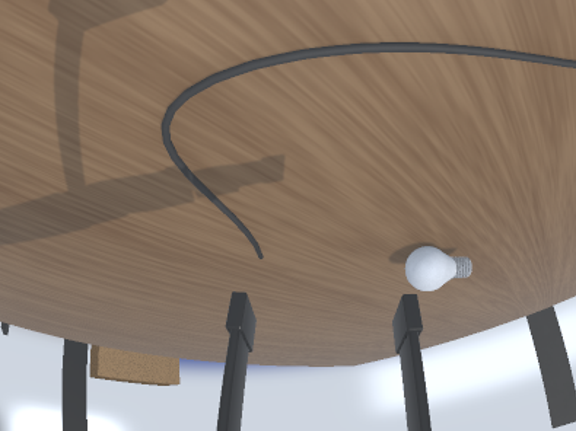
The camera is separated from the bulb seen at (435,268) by 31 centimeters.
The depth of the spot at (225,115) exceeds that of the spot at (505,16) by 6 centimeters.
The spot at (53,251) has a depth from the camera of 30 centimeters.
